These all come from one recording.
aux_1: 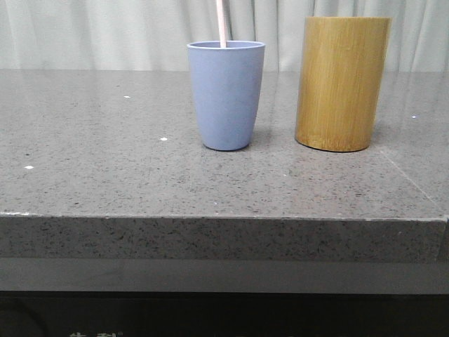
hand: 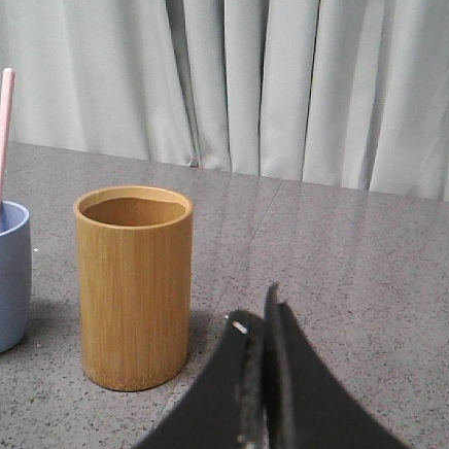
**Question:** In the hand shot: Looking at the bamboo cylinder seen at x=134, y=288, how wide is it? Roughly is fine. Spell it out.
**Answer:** Eight centimetres.

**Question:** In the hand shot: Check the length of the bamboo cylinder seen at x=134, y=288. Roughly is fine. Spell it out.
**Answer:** Fifteen centimetres.

